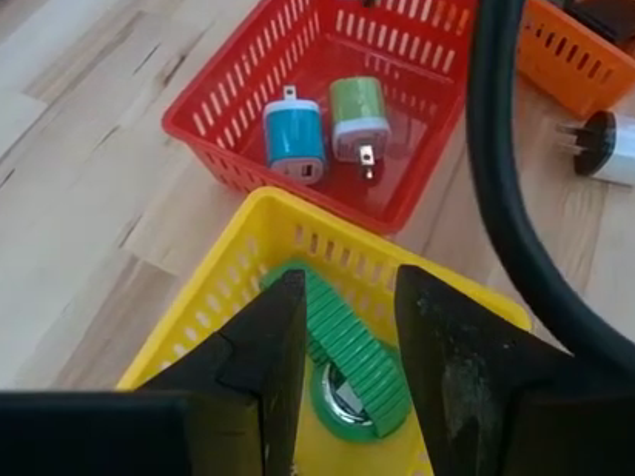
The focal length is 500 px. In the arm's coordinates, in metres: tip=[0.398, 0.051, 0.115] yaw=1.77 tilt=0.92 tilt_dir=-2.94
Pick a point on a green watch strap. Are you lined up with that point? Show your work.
Green watch strap: at (353, 345)
Where the gripper would land, going straight down: (338, 397)
Offset right in the picture ≈ 0.005 m
Offset up in the picture ≈ 0.013 m
Picture right, in the arm's axes = (cos(yaw), sin(yaw)) = (cos(1.77), sin(1.77)) = (-0.198, 0.980)
Picture up, in the arm's axes = (-sin(yaw), cos(yaw)) = (-0.980, -0.198)
Move = offset right × picture right + offset up × picture up = 0.005 × (-0.198, 0.980) + 0.013 × (-0.980, -0.198) = (-0.014, 0.002) m
Goal = tip + move = (0.398, 0.051) + (-0.014, 0.002) = (0.384, 0.053) m
Length of the move = √((-0.014)² + 0.002²) = 0.014 m
Lined up (within 0.02 m)? 0.014 < 0.02, so yes
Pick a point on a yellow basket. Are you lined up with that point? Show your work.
Yellow basket: at (262, 236)
Where the gripper would land, going straight down: (338, 397)
Offset right in the picture ≈ -0.030 m
Offset up in the picture ≈ 0.057 m
Picture right, in the arm's axes = (cos(yaw), sin(yaw)) = (cos(1.77), sin(1.77)) = (-0.198, 0.980)
Picture up, in the arm's axes = (-sin(yaw), cos(yaw)) = (-0.980, -0.198)
Move = offset right × picture right + offset up × picture up = -0.030 × (-0.198, 0.980) + 0.057 × (-0.980, -0.198) = (-0.050, -0.041) m
Goal = tip + move = (0.398, 0.051) + (-0.050, -0.041) = (0.348, 0.010) m
Length of the move = √((-0.050)² + (-0.041)²) = 0.065 m
Lined up (within 0.02 m)? 0.065 ≥ 0.02, so no
